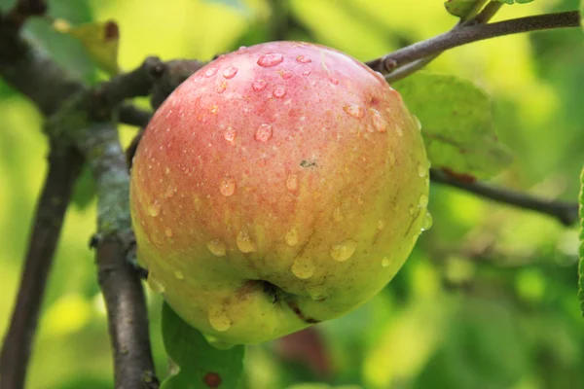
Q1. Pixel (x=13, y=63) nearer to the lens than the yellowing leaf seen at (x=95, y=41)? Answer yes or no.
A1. no

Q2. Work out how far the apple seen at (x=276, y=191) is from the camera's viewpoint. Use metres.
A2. 0.269 metres

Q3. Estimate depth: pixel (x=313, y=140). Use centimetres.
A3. 27.1 centimetres

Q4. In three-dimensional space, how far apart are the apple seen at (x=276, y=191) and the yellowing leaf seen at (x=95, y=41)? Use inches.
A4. 4.7 inches

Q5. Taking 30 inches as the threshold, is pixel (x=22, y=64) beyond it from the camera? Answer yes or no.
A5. no

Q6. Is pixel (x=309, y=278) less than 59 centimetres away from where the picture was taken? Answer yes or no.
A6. yes

